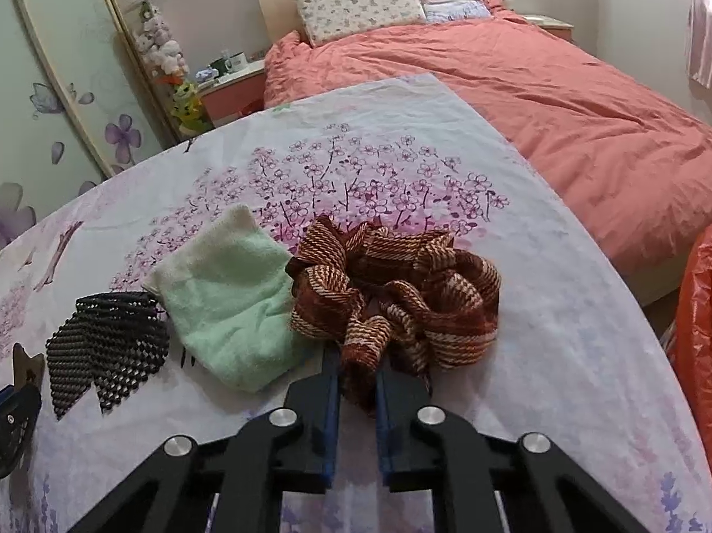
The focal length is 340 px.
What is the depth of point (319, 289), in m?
0.113
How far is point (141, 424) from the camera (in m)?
0.127
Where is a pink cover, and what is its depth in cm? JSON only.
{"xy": [643, 174], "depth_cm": 50.1}
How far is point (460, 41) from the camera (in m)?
1.239
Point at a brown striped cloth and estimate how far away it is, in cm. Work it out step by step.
Pixel: (434, 294)
Edges: (294, 308), (496, 329)
Apparent span = √((496 − 294)² + (329 − 308)²) = 203 px
Actual span ≈ 7.0 cm
Depth = focal length × actual span ÷ apparent span = 340 × 7.0 ÷ 203 = 11.7 cm
